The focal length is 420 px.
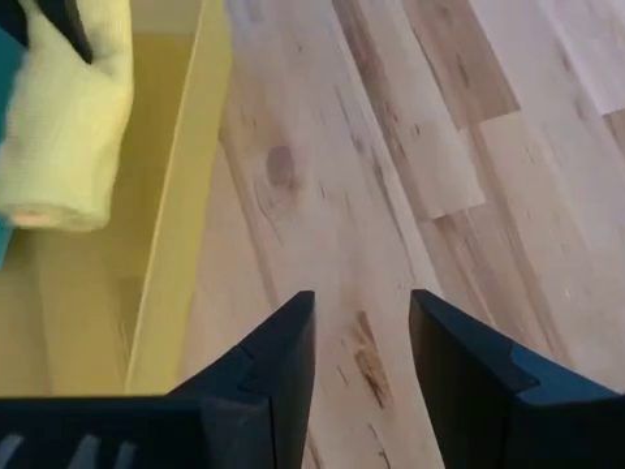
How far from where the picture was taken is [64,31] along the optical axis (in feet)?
0.593

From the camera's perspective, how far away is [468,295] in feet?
0.760

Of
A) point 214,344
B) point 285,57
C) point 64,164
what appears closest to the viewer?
point 64,164

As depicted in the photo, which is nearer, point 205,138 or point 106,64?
point 106,64

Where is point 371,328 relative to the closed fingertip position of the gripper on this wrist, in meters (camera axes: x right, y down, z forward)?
(0.019, 0.033, 0.122)

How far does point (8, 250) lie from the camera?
259 millimetres

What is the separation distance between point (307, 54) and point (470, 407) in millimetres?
263

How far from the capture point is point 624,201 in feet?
0.789

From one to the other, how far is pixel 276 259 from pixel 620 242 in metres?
0.196

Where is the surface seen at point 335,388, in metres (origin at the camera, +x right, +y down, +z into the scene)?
(0.012, 0.082, 0.223)

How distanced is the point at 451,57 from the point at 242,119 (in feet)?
0.468

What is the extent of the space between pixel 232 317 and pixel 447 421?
0.174 m

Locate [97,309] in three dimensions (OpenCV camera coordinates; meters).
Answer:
(-0.124, 0.043, 0.245)

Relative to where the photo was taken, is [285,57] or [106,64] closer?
[106,64]

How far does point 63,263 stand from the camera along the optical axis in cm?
25.4

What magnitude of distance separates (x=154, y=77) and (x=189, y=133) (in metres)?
0.088

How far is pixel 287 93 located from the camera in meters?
0.276

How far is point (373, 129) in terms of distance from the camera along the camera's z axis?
26.5cm

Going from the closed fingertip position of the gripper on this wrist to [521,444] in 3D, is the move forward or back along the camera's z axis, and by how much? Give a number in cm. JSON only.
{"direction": "back", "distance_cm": 5.3}

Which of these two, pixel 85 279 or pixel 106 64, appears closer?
pixel 106 64

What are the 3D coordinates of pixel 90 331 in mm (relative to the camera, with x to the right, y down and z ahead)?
(-126, 55, 242)

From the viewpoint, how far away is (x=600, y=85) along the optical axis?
26.3 cm

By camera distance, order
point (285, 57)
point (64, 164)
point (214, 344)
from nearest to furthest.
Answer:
1. point (64, 164)
2. point (214, 344)
3. point (285, 57)

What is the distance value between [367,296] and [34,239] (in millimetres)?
205

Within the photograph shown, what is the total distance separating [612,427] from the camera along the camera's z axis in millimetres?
40

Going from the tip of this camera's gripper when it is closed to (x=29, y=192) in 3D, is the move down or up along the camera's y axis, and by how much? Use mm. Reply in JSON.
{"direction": "up", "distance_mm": 36}

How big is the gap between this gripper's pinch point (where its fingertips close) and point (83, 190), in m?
0.138
